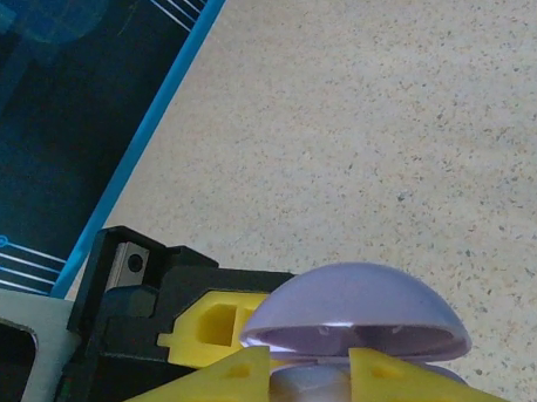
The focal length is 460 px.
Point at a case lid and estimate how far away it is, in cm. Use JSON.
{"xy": [333, 308], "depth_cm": 8.9}
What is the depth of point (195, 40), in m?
0.761
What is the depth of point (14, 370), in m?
0.098
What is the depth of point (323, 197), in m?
0.408
